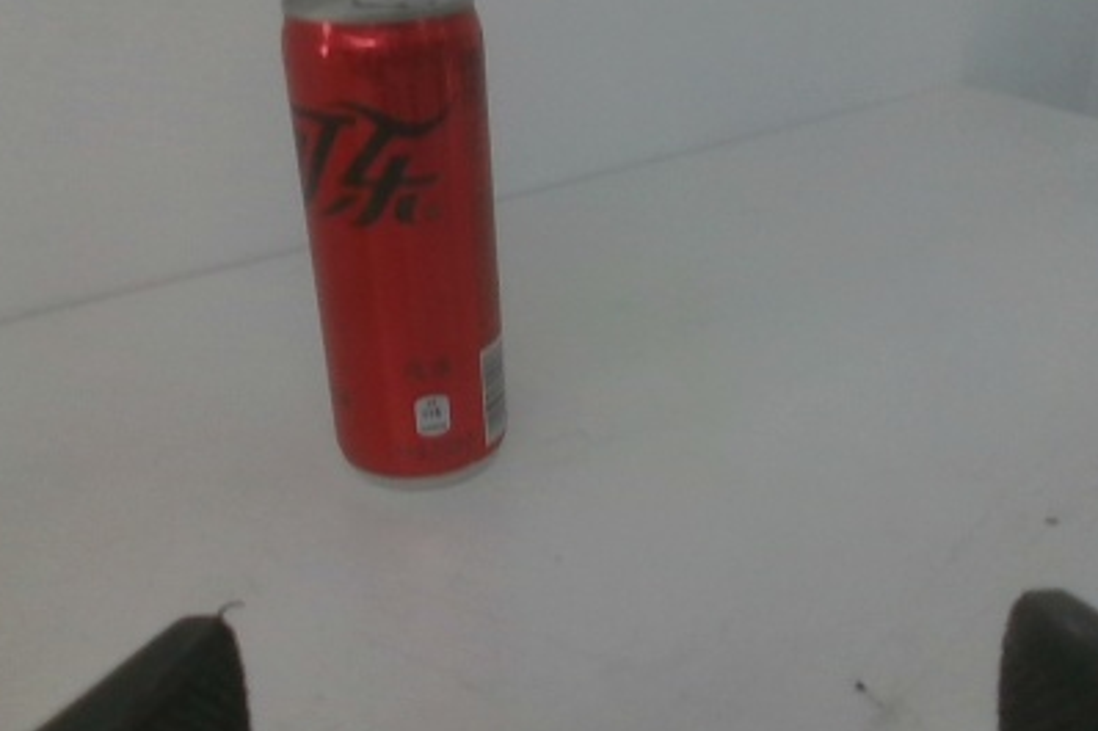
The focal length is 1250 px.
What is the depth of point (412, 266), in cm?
36.0
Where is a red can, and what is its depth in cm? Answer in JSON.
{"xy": [384, 45], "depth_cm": 32.9}
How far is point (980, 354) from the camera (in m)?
0.482
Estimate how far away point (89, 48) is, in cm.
49.0
